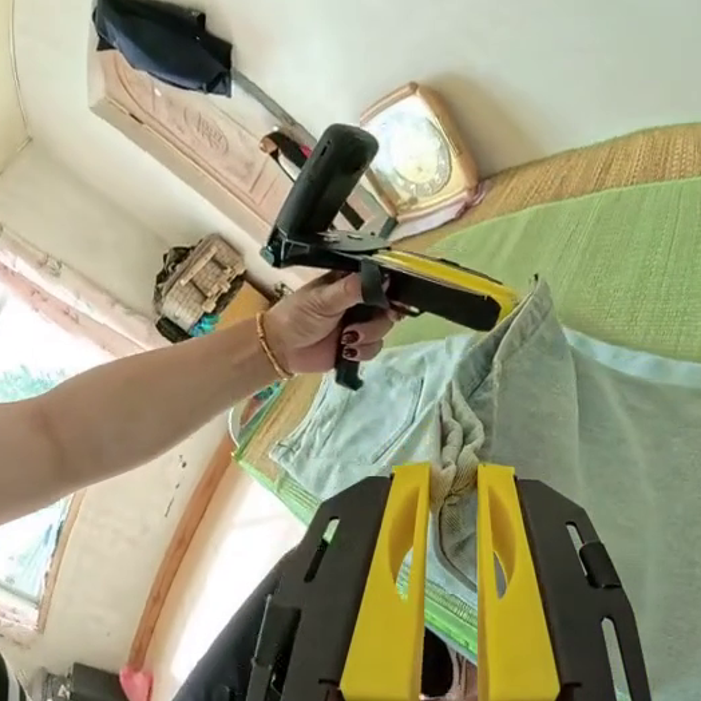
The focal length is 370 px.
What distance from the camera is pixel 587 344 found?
0.333 m

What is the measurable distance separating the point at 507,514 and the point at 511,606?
1.11 inches

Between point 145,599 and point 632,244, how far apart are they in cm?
338.9

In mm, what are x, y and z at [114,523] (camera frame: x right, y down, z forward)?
(-1787, 1058, 2322)

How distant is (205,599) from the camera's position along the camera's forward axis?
185.2 centimetres

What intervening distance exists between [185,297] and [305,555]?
221.2cm

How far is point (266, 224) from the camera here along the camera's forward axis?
1980 millimetres

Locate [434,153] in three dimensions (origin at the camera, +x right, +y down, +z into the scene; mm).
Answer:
(181, -519, 929)

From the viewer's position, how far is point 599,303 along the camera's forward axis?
0.382 meters

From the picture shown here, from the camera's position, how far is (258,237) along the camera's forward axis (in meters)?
2.016

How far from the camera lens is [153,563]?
7.909 ft

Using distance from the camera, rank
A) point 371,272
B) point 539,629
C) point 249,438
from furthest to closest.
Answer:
point 249,438 > point 371,272 > point 539,629

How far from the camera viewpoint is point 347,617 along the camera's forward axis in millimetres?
61

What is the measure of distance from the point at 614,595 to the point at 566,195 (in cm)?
72.8

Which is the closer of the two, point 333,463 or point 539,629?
point 539,629

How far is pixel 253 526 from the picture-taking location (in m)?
1.913

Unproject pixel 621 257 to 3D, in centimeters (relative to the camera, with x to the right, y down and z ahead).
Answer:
(32.8, -14.5, 40.4)

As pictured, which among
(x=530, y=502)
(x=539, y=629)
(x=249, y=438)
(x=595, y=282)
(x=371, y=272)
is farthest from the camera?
(x=249, y=438)

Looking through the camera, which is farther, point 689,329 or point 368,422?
point 368,422

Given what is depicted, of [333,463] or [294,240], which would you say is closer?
[294,240]

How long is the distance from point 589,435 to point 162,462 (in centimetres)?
283.8

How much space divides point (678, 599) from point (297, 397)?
78.7 centimetres

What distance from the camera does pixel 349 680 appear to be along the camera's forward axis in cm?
4.8
